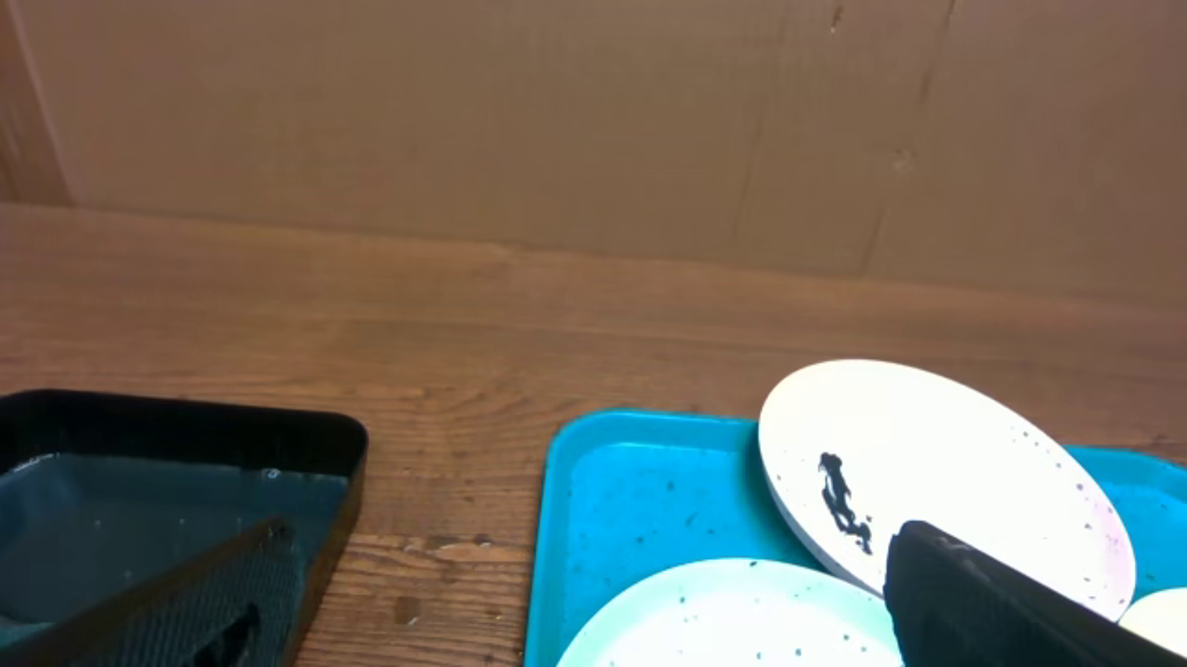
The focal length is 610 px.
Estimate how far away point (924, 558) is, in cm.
8.5
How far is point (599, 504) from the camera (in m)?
0.318
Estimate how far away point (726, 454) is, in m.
0.363
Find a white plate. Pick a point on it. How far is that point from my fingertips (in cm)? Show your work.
Where the fingertips would meet: at (588, 548), depth ≈ 9.5 cm
White plate: at (883, 438), depth ≈ 36.7 cm
Ahead = object depth - fingertip depth = 36.7 - 9.5 = 27.2 cm
Right of the fingertips ≈ 17.8 cm
Down from the fingertips ≈ 2.9 cm
Total distance = √(ahead² + right² + down²) = √(27.2² + 17.8² + 2.9²) = 32.6 cm
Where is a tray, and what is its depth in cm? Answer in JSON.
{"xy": [657, 503], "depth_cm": 32.4}
